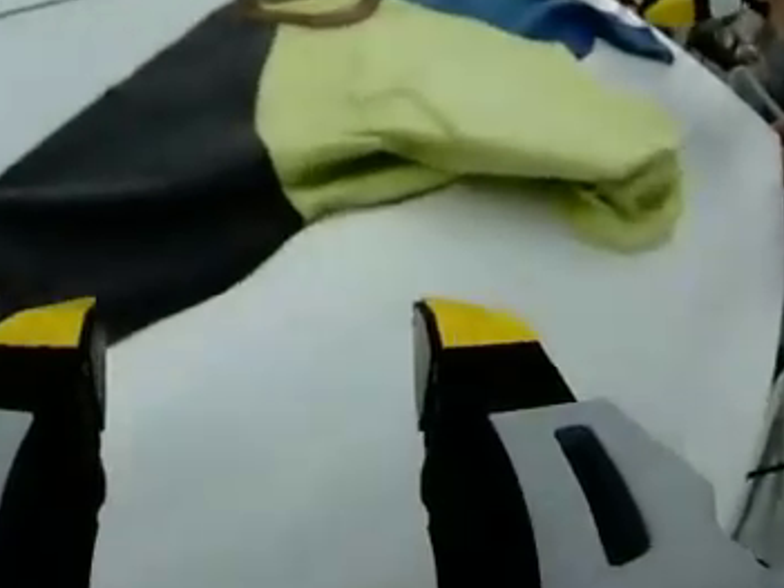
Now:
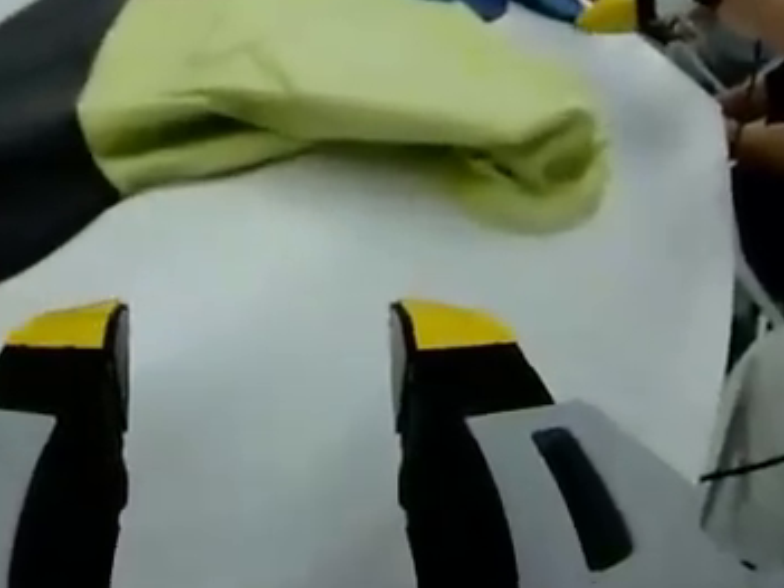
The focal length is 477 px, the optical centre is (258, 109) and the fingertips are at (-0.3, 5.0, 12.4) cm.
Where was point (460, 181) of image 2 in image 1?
[572, 210]
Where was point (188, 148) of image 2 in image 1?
[358, 180]
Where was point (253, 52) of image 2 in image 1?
[411, 96]
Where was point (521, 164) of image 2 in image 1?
[619, 194]
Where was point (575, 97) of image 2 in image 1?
[661, 135]
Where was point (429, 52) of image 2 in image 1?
[538, 91]
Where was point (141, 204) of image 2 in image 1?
[322, 231]
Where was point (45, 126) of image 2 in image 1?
[223, 159]
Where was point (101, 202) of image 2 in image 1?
[286, 229]
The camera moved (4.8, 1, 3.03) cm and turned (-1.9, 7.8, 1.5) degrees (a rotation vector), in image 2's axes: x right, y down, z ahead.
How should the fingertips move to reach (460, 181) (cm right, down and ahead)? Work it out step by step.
Same point in image 1: (572, 210)
Lens distortion: too large to triangulate
Depth by eye ≈ 22.4 cm
Right of the camera ≈ 10.2 cm
Down from the camera ≈ 3.6 cm
From the fingertips = (right, down, depth) - fingertips = (10.2, 3.6, 22.4) - (-0.3, 5.0, 12.4) = (10.5, -1.4, 10.0) cm
Would the fingertips close on that exact spot? no
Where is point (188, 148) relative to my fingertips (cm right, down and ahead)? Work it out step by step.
Same point in image 1: (358, 180)
Lens distortion: small
Without the rotation = (358, 180) rotated by (1.9, -7.8, -1.5) degrees = (293, 161)
Disparity in x = 293 - 188 = 105 px
Pixels from centre = 293 - 258 = 35 px
Depth = (focal length * move right - pixels from centre * move ahead) / disparity = (477 * 4.8 - 35 * 3.03) / 105 = (2289.6 - 106.05) / 105 = 2183.55 / 105 = 20.8 cm
Right of the camera = (x - centre x) * depth / focal length = (188 - 258) * 20.8 / 477 = -3.1 cm
Down from the camera = (y - centre y) * depth / focal length = (148 - 109) * 20.8 / 477 = 1.7 cm
From the fingertips = (right, down, depth) - fingertips = (-3.1, 1.7, 20.8) - (-0.3, 5.0, 12.4) = (-2.8, -3.3, 8.4) cm
Would the fingertips close on that exact spot? no
